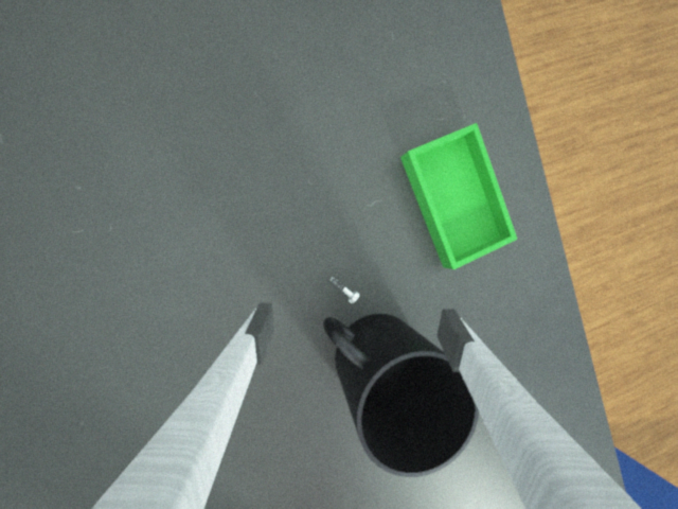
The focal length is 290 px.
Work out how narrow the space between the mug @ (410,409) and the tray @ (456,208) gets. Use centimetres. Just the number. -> 7
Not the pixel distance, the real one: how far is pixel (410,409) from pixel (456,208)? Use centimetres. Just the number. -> 20
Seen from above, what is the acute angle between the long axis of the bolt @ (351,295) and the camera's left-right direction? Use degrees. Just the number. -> 42
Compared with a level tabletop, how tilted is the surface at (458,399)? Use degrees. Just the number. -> 90
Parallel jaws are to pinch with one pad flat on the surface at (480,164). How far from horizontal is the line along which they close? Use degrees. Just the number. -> 3
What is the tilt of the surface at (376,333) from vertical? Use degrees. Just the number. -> 0
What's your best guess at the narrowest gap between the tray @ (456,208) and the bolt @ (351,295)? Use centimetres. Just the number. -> 9
